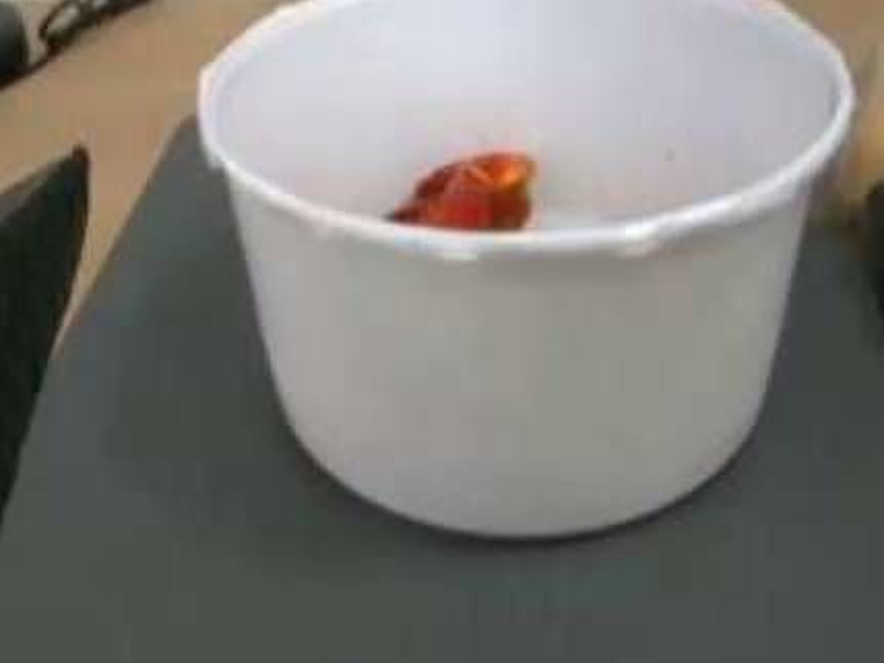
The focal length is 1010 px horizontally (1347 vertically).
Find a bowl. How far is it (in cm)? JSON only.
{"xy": [529, 242], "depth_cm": 25.8}
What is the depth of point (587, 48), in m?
0.453
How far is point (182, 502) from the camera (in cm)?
34.5
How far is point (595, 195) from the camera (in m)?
0.447
